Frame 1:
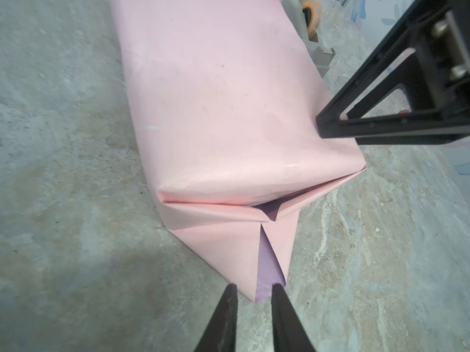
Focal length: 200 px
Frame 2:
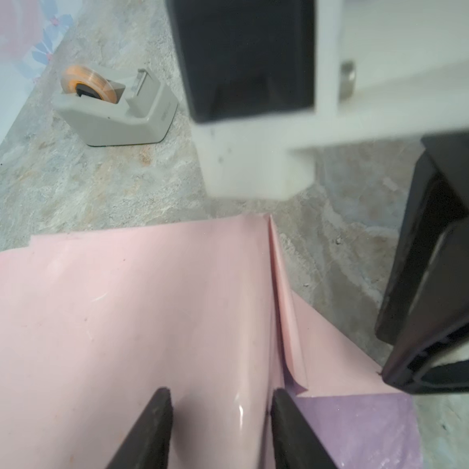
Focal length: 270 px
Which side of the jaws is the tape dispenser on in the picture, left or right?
left
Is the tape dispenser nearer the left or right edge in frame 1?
right
